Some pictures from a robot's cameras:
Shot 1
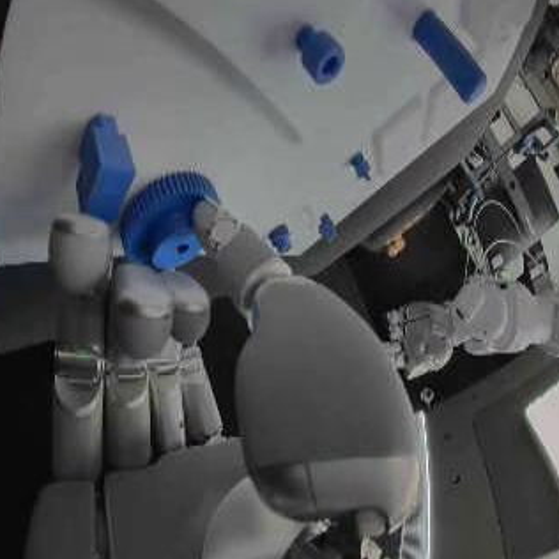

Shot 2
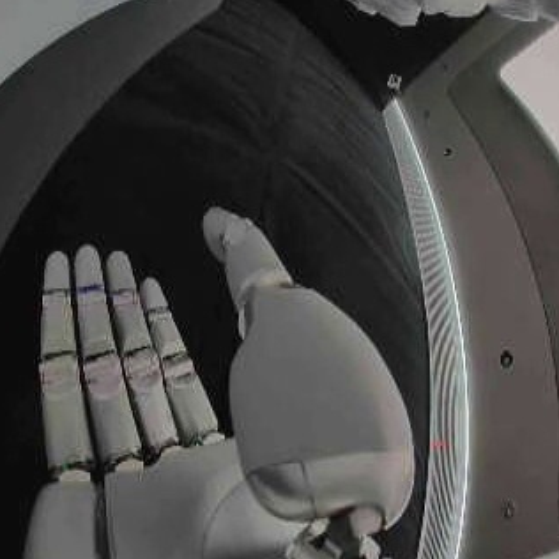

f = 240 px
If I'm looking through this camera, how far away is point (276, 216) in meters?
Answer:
It's about 0.819 meters away.
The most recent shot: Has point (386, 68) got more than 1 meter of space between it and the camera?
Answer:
yep
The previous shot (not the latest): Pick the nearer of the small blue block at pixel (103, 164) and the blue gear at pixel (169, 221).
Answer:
The nearer one is the small blue block.
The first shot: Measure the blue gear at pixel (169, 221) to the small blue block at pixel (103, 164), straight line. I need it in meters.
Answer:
About 0.060 meters, straight-line.
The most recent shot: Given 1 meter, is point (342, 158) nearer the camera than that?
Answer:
nope
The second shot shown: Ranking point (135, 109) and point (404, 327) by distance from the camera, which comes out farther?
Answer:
Point (404, 327) sits farther back.
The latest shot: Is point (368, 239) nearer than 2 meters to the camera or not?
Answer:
yep
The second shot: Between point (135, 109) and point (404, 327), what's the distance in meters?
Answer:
Approximately 1.455 meters.
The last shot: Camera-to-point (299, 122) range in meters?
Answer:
Maybe 1.124 meters.
